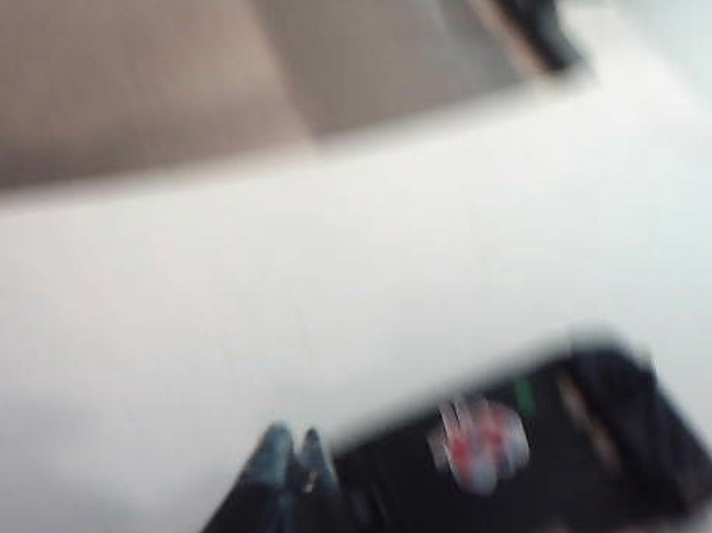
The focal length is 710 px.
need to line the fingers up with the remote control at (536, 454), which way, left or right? Right
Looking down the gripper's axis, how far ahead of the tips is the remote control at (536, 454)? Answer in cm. ~18.4 centimeters
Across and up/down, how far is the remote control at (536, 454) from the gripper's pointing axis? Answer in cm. Right: 9.6 centimeters; down: 22.0 centimeters
